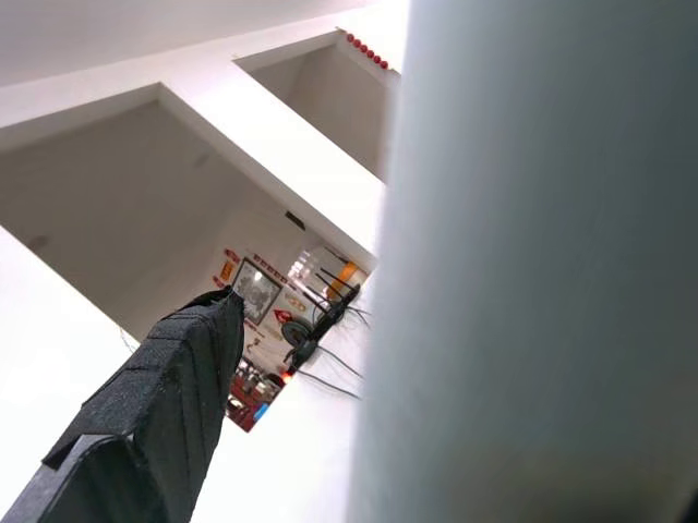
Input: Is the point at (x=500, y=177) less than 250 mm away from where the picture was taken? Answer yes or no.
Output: Yes
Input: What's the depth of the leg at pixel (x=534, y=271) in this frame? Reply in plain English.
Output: The leg at pixel (x=534, y=271) has a depth from the camera of 10 cm.
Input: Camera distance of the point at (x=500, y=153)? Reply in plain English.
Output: The point at (x=500, y=153) has a depth from the camera of 10 cm.
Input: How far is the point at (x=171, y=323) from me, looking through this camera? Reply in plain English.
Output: The estimated depth of the point at (x=171, y=323) from the camera is 8 cm.
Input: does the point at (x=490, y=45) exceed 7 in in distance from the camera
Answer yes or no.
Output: No
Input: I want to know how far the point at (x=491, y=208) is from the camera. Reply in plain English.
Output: The distance from the camera to the point at (x=491, y=208) is 10 cm.
